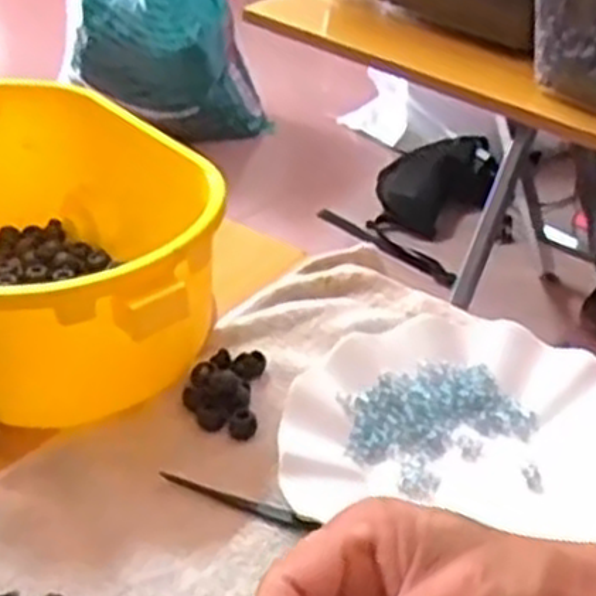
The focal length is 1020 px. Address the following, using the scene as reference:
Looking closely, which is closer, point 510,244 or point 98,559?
point 98,559

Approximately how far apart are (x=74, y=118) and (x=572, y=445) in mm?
358

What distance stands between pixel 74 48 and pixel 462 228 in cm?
75.8

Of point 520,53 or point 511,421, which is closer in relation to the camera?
point 511,421

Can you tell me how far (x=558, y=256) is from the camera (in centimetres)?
147.5

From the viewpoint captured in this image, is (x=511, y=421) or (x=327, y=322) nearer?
(x=511, y=421)

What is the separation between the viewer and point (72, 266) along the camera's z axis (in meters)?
0.64

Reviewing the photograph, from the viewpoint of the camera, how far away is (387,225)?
1633 mm

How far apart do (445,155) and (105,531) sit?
1216mm

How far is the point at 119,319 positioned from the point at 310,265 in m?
0.20

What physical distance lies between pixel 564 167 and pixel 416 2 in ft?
1.49

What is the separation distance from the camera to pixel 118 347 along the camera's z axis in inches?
19.23

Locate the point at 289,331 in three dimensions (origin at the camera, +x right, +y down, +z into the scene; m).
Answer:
(-0.004, 0.020, 0.609)

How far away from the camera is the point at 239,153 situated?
192.6 cm

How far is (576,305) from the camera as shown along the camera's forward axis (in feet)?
4.94

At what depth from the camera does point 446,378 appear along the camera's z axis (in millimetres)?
552

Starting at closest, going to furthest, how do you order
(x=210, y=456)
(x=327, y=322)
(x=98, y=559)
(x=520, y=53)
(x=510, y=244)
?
(x=98, y=559) < (x=210, y=456) < (x=327, y=322) < (x=520, y=53) < (x=510, y=244)

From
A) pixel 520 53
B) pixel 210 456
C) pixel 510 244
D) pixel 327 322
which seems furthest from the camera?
pixel 510 244

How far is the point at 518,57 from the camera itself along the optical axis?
0.96m

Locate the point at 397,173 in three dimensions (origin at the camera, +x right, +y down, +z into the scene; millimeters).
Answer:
(157, -198, 1604)

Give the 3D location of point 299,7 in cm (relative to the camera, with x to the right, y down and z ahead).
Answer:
(0.2, -29.9, 104.8)

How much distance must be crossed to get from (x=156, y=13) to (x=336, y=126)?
454 millimetres

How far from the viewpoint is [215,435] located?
0.54 meters
